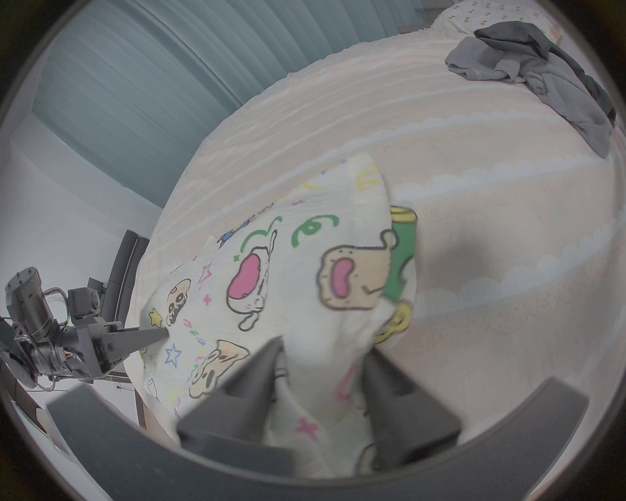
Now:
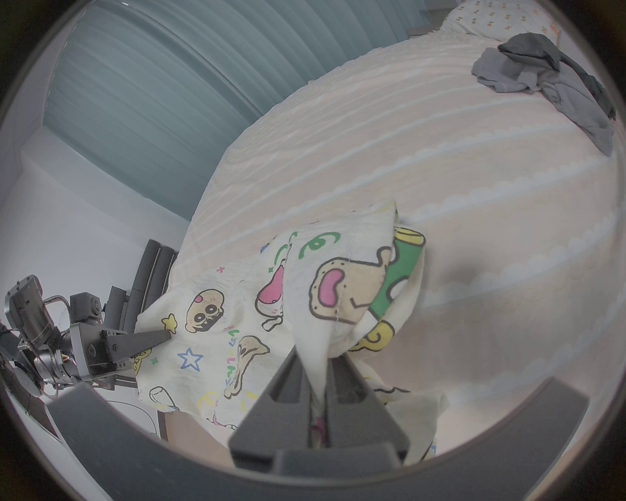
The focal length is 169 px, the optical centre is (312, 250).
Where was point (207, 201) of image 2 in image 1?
[176, 193]
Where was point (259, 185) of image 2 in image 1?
[212, 180]
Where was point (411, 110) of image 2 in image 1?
[361, 100]
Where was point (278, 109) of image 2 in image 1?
[255, 101]
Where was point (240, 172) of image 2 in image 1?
[204, 165]
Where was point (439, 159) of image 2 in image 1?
[368, 152]
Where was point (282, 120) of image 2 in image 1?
[252, 113]
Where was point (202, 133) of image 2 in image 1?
[182, 122]
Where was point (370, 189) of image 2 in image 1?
[289, 187]
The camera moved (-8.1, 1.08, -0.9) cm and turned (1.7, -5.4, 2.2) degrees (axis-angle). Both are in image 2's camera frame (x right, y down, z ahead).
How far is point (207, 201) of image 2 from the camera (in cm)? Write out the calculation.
In image 1: (176, 193)
Lens distortion: too large to triangulate
Depth ≈ 66.1 cm
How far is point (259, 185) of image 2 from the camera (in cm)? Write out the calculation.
In image 1: (212, 180)
Lens distortion: too large to triangulate
Depth ≈ 37.8 cm
